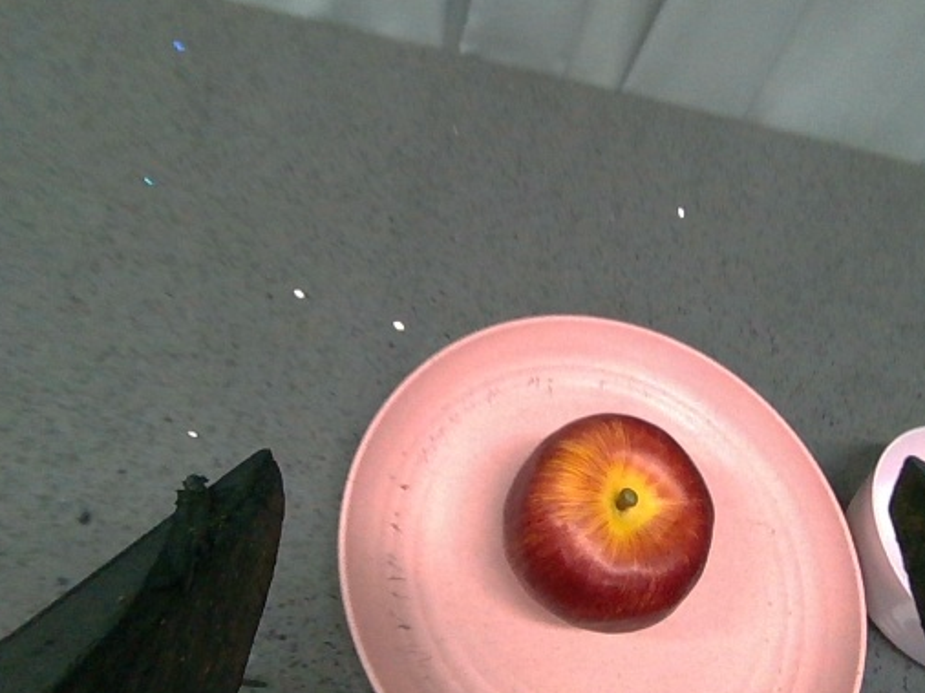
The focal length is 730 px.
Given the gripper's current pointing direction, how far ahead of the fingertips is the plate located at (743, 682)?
Roughly 11.3 cm.
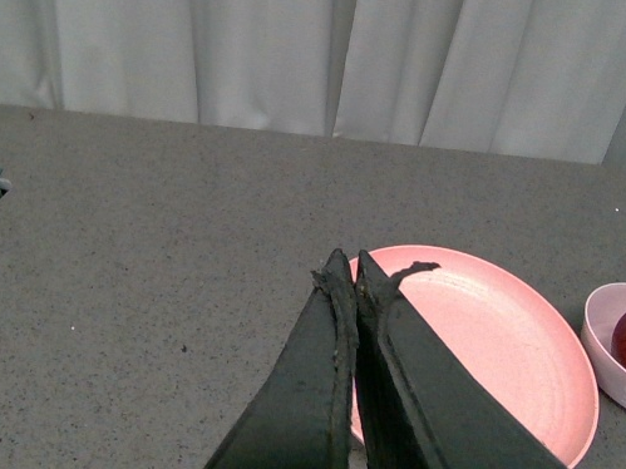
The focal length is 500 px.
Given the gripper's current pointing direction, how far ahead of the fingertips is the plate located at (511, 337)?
Roughly 22.8 cm.
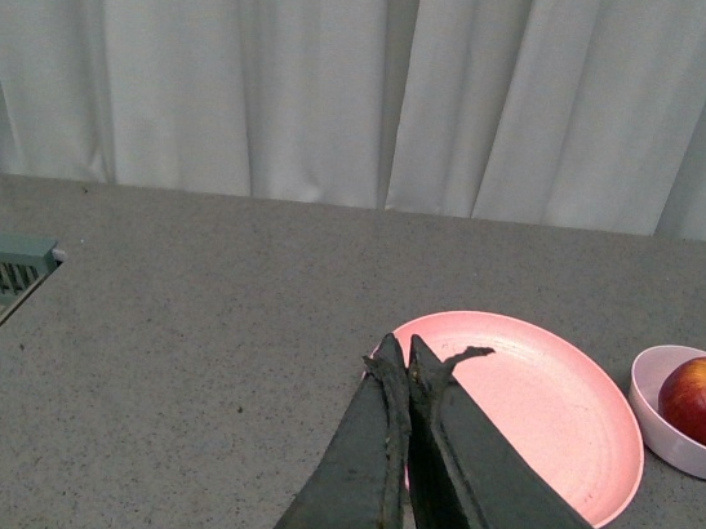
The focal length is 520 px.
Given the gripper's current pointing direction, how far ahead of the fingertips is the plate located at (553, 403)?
Roughly 24.9 cm.
